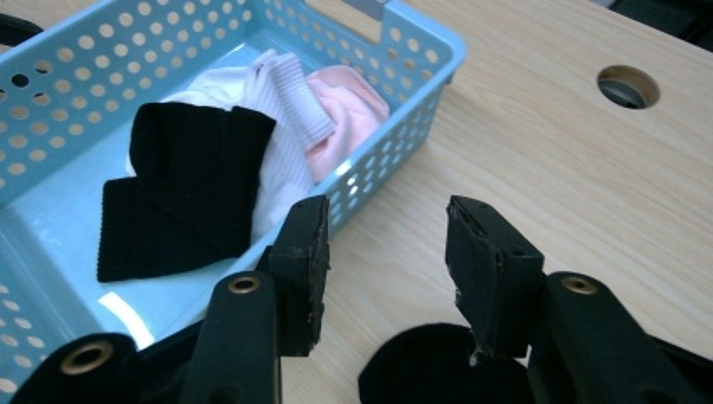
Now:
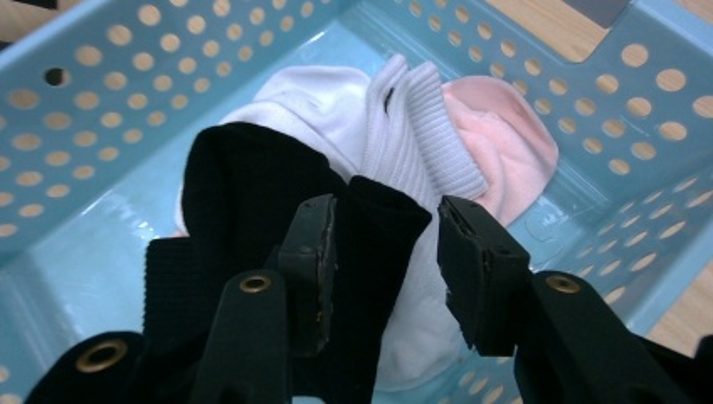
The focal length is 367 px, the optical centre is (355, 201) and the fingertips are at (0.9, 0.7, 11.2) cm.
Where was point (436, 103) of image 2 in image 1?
[296, 77]
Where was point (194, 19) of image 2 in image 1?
[137, 35]
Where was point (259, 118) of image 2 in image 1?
[186, 99]
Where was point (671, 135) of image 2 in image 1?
[427, 78]
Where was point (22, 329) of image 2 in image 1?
[13, 264]
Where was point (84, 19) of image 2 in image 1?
[63, 30]
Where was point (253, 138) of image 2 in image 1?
[180, 110]
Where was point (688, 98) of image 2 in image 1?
[423, 53]
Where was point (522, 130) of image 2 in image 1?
[363, 95]
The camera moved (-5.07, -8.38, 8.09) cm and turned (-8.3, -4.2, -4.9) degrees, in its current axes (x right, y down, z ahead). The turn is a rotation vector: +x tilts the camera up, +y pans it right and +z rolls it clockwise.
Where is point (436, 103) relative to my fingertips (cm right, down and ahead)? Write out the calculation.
Same point in image 1: (296, 77)
Lens distortion: small
Corrected for the turn = (296, 77) rotated by (8.3, 4.2, 4.9) degrees = (334, 12)
Shift in x = 334 - 436 = -102 px
Pixels from centre = 334 - 355 = -21 px
Depth = (focal length * move right - pixels from centre * move ahead) / shift = (367 * (-5.07) - (-21) * 8.09) / (-102) = (-1860.69 - (-169.89)) / (-102) = -1690.8 / (-102) = 16.6 cm
Right of the camera = (x - centre x) * depth / focal length = (436 - 355) * 16.6 / 367 = 3.7 cm
Down from the camera = (y - centre y) * depth / focal length = (103 - 201) * 16.6 / 367 = -4.4 cm
Offset = (right, down, depth) - fingertips = (3.7, -4.4, 16.6) - (0.9, 0.7, 11.2) = (2.8, -5.1, 5.4) cm
Would the fingertips close on that exact spot? no
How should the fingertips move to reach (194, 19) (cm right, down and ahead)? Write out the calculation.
Same point in image 1: (137, 35)
Lens distortion: small
Corrected for the turn = (137, 35) rotated by (8.3, 4.2, 4.9) degrees = (173, -44)
Shift in y = -44 - 19 = -63 px
Pixels from centre = -44 - 201 = -245 px
Depth = (focal length * move down - pixels from centre * move ahead) / shift = (367 * (-8.38) - (-245) * 8.09) / (-63) = (-3075.46 - (-1982.05)) / (-63) = -1093.41 / (-63) = 17.4 cm
Right of the camera ~ -7.8 cm
Down from the camera ~ -8.7 cm
Offset = (right, down, depth) - fingertips = (-7.8, -8.7, 17.4) - (0.9, 0.7, 11.2) = (-8.7, -9.4, 6.2) cm
Would the fingertips close on that exact spot? no
